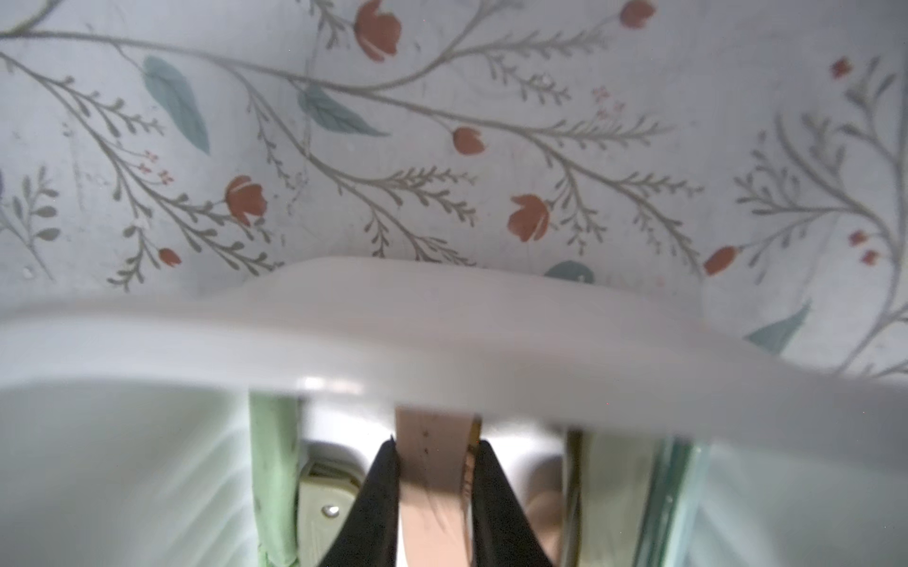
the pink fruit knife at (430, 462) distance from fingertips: 1.2 centimetres
